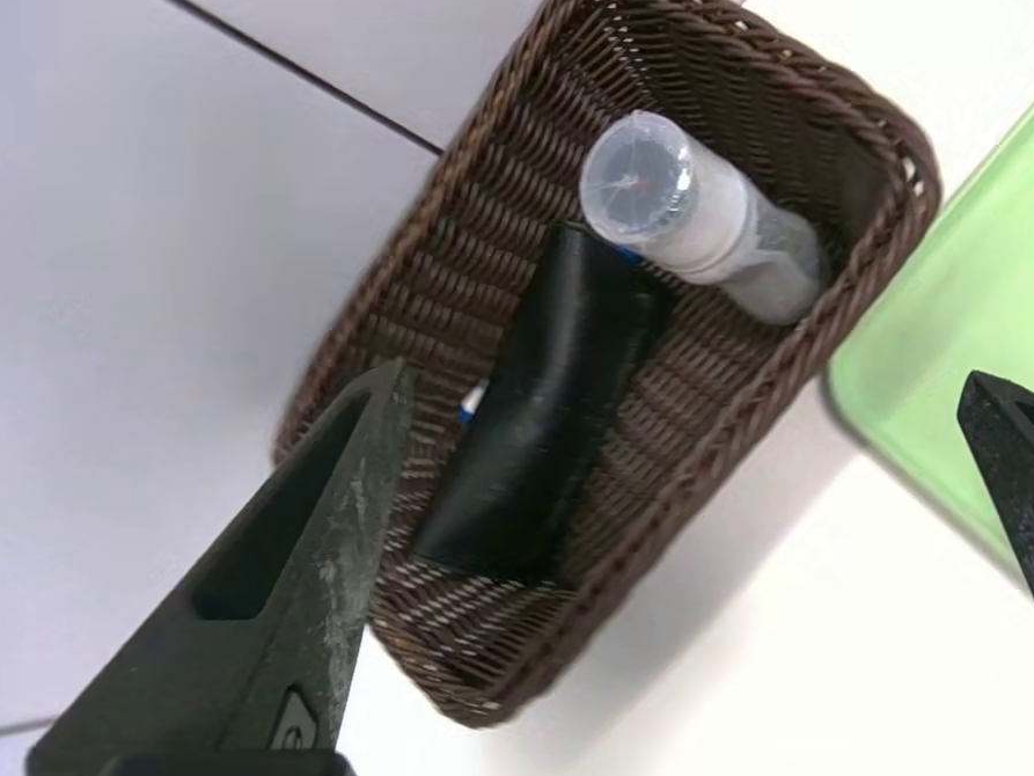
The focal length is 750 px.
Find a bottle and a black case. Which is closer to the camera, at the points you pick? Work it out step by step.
Bottle: at (698, 222), depth ~ 22.8 cm
Black case: at (542, 403), depth ~ 35.1 cm
Depths: 22.8 < 35.1
Closer: bottle
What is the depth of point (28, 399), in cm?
30.3
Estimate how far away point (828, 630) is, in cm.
34.0
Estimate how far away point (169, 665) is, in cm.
6.9
